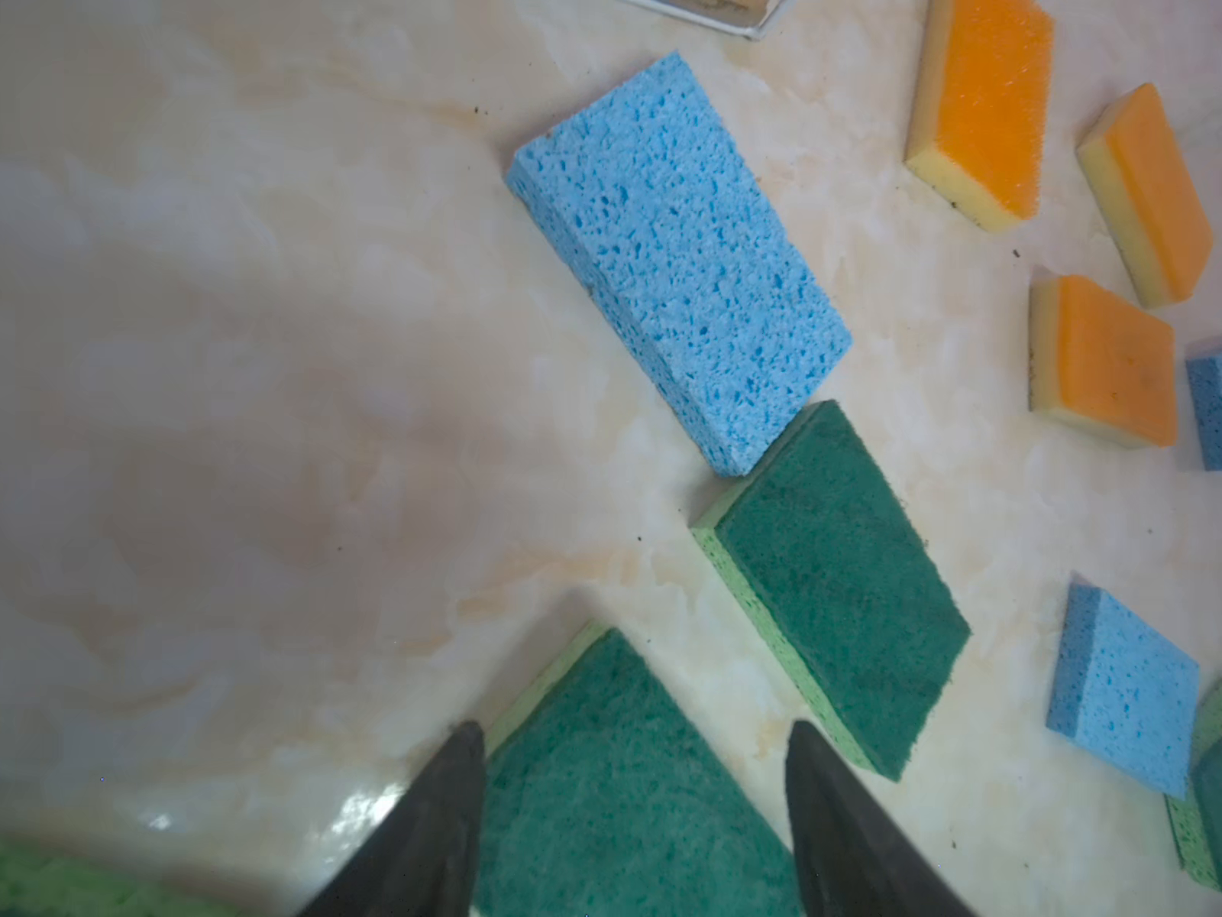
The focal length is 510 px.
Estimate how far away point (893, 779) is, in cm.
18.8
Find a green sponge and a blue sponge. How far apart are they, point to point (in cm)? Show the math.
Green sponge: pixel (811, 542), depth ~ 18.0 cm
Blue sponge: pixel (638, 189), depth ~ 16.9 cm
Difference in the image plane ~ 12.7 cm
Depth difference = 18.0 - 16.9 = 1.1 cm
Straight-line distance = sqrt(difference in the image plane**2 + depth difference**2) = sqrt(12.7**2 + 1.1**2) = 12.7 cm
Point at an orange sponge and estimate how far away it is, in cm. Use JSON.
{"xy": [1101, 345], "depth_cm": 27.5}
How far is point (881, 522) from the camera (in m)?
0.196
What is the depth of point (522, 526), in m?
0.157
